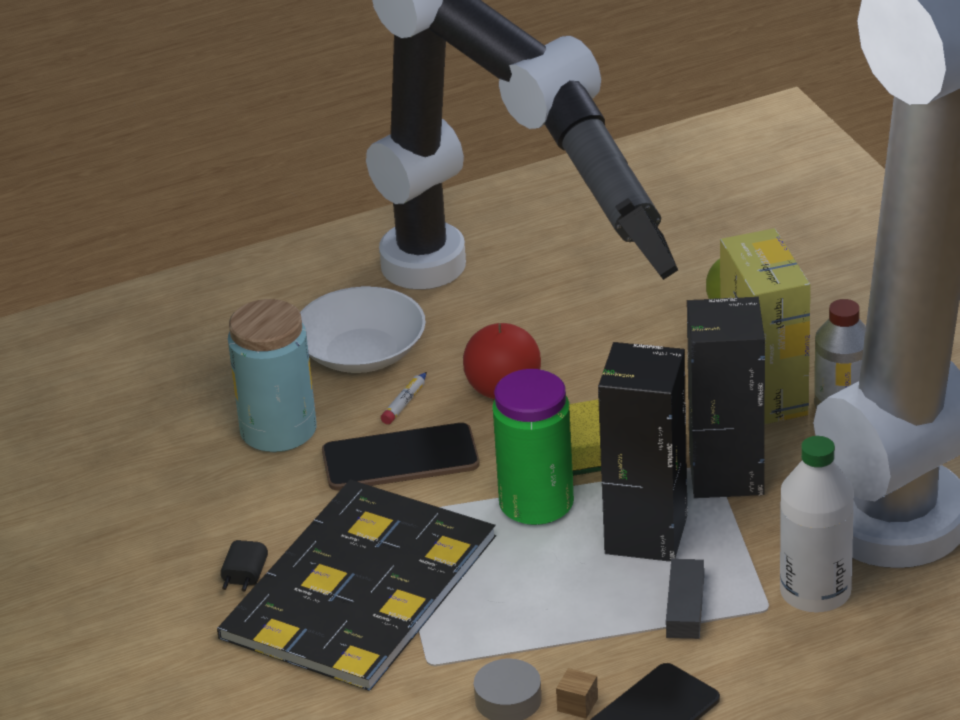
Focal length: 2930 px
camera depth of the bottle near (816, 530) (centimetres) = 266
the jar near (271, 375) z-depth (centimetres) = 289
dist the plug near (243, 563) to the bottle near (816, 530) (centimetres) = 55
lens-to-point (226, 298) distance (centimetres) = 318
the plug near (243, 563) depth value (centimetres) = 278
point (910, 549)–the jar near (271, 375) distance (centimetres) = 65
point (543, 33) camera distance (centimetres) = 519
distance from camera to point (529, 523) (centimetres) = 283
